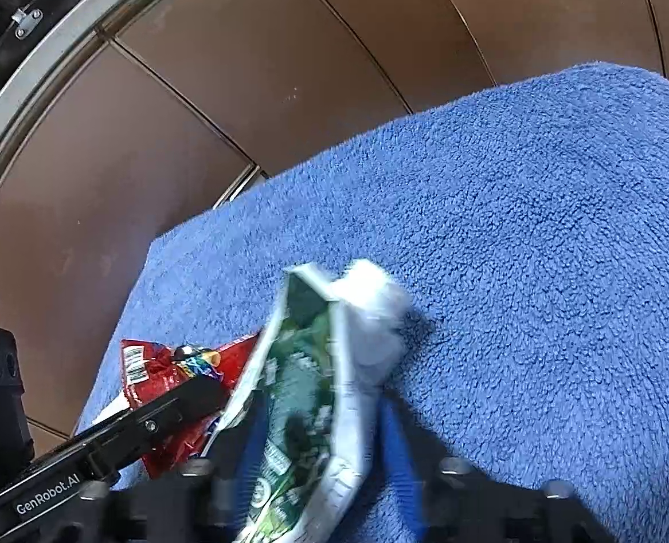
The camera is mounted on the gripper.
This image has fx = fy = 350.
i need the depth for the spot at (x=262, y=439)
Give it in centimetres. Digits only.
10

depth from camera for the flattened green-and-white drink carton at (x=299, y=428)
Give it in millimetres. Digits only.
107

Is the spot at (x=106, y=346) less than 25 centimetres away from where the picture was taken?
Nope

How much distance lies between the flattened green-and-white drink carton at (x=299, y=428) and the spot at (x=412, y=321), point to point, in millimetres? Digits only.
63

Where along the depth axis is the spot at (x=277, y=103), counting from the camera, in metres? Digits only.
0.50

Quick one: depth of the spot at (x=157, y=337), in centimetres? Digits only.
29

